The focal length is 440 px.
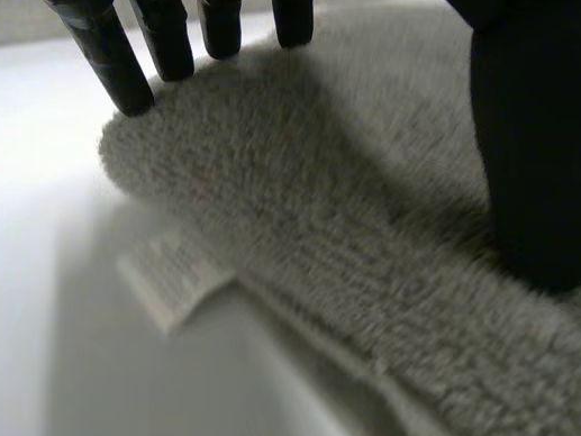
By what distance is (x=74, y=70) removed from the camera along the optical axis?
48.2cm

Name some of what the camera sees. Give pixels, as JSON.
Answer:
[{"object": "white label", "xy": [174, 276]}]

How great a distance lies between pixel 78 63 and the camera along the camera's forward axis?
499 mm

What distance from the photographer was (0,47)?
0.557 m

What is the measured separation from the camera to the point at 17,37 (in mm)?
563

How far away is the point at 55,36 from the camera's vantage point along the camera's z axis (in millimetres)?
580

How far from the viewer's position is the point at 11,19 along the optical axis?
554mm

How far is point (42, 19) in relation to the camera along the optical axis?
22.28 inches
